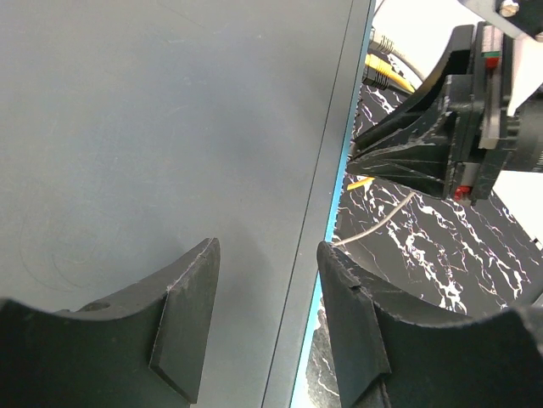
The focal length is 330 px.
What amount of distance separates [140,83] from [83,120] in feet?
0.141

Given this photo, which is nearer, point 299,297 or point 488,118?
point 488,118

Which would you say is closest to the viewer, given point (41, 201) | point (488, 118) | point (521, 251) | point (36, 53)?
point (488, 118)

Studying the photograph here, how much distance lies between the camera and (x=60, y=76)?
0.205 metres

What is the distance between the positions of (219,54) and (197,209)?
11.6 centimetres

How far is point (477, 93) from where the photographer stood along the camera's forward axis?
0.527 ft

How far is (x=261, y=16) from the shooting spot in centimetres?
25.5

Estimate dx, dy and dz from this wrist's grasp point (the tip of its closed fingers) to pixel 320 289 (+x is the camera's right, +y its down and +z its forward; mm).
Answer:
(31, 31, 55)

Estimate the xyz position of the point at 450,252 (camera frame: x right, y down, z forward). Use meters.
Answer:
(0.338, 0.087, 0.622)

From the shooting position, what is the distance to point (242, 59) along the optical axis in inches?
9.43

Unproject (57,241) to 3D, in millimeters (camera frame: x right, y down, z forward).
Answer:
(-117, 19, 178)

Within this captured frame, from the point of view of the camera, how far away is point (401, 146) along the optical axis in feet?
0.713

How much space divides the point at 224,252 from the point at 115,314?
131 mm

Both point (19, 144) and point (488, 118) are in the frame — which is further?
point (19, 144)

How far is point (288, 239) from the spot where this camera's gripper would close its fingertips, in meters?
0.060

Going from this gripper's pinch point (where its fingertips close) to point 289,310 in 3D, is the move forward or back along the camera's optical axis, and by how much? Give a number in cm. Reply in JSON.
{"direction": "forward", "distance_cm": 4.6}

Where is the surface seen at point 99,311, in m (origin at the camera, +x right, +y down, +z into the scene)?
(-0.036, 0.022, 0.068)

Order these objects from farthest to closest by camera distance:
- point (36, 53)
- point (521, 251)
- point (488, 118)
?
point (521, 251), point (36, 53), point (488, 118)

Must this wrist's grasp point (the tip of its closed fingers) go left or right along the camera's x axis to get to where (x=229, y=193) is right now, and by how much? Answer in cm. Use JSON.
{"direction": "left", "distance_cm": 2.5}

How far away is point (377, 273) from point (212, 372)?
44.7 centimetres

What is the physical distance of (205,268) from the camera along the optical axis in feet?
0.395

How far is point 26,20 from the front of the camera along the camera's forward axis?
0.209m

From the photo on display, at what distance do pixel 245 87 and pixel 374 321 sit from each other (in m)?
0.198

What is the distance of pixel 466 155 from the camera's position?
192 millimetres

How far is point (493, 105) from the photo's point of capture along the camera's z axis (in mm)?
162

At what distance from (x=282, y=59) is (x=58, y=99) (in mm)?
153

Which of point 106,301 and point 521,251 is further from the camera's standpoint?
point 521,251
